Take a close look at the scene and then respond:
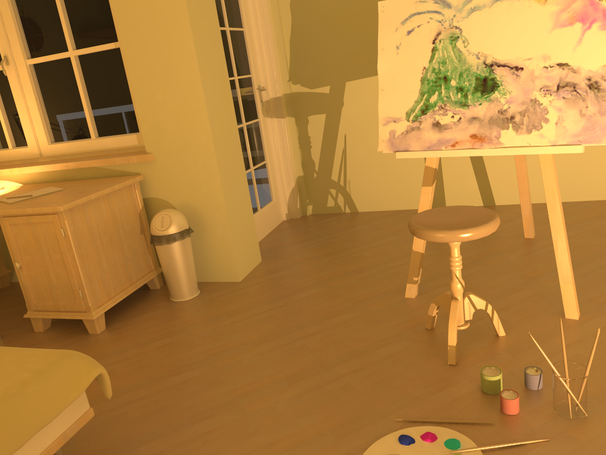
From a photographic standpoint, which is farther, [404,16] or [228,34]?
[228,34]

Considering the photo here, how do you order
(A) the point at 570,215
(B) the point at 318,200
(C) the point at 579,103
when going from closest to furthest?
(C) the point at 579,103 → (A) the point at 570,215 → (B) the point at 318,200

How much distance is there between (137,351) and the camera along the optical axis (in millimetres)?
2561

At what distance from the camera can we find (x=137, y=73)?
3000 mm

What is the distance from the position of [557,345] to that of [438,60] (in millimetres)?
1323

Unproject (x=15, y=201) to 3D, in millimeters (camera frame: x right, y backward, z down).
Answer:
(-1578, -2876, -144)

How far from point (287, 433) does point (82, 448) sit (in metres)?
0.76

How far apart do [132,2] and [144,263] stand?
4.92ft

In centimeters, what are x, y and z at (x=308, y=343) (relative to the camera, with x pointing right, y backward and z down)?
(2, -239, 53)

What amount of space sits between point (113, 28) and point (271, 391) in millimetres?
2344

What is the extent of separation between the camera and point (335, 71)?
4.03 meters

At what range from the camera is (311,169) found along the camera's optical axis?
4348 mm

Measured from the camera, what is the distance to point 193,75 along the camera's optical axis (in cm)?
289

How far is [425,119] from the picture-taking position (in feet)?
8.03

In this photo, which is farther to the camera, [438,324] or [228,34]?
[228,34]

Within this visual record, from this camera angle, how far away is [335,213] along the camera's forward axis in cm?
439

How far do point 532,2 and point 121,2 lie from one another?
2.11m

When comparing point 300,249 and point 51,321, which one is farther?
point 300,249

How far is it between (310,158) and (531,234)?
6.06ft

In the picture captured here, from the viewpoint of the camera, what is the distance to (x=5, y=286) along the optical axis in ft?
12.5

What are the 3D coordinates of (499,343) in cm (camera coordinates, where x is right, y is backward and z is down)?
(81, -216, 48)

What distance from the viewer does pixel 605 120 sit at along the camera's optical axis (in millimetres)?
2041

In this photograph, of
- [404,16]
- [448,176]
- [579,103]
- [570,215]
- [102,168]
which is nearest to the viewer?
[579,103]
